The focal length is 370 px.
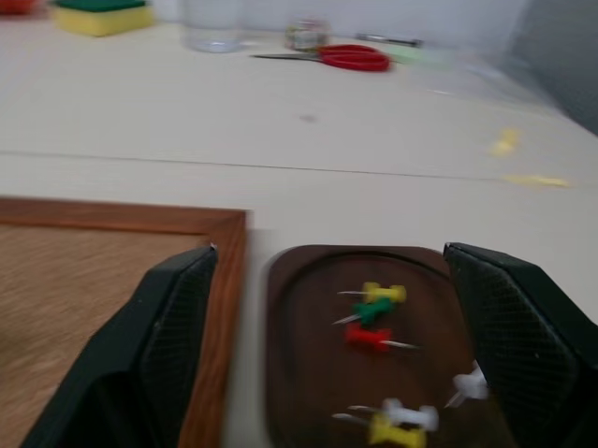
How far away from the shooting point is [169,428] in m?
0.07

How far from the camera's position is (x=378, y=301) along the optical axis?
0.15 m

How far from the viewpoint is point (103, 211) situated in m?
0.17

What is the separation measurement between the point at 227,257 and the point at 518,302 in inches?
4.28

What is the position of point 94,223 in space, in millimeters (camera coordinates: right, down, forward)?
(-90, 0, 161)

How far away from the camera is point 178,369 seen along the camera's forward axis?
70 millimetres

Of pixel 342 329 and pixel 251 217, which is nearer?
pixel 342 329

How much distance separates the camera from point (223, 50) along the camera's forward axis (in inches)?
17.95

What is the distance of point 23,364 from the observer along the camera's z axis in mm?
110

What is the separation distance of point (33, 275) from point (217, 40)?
39.4cm

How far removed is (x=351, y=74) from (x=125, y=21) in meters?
0.32

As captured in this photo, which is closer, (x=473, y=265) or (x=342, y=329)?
(x=473, y=265)

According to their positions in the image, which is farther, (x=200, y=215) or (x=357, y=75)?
(x=357, y=75)

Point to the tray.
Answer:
[299,316]

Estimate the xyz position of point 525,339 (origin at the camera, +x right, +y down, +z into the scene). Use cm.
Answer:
(4.2, 2.1, 6.8)

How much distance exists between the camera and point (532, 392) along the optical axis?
66 millimetres

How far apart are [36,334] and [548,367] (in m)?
0.14

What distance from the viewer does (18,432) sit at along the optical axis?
0.10 metres
